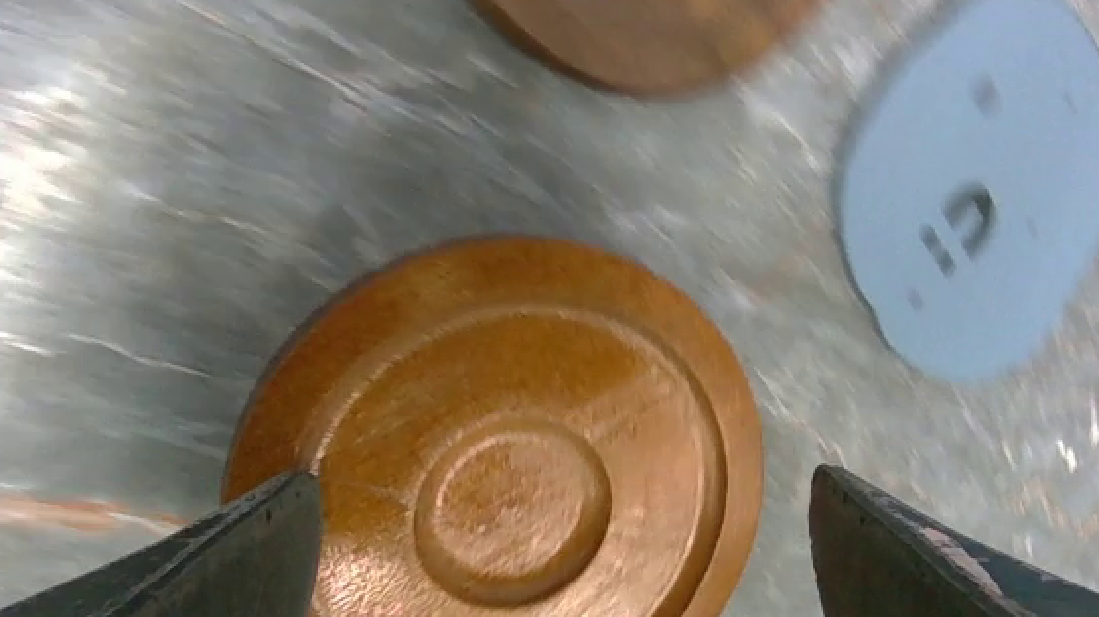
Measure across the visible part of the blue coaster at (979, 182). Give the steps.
Physical span ~ 8.8 cm
Edges: (894, 348), (1067, 3)
Span in the image = sqrt((1067 - 894)**2 + (348 - 3)**2) = 386 px
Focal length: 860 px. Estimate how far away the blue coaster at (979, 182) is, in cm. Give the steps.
Depth = focal length * physical span / span in the image = 860 * 8.8 / 386 = 19.6 cm
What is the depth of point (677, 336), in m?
0.17
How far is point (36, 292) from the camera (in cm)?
13.6
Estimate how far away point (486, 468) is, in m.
0.16
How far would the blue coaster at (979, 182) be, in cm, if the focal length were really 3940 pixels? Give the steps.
Depth = focal length * physical span / span in the image = 3940 * 8.8 / 386 = 89.8 cm
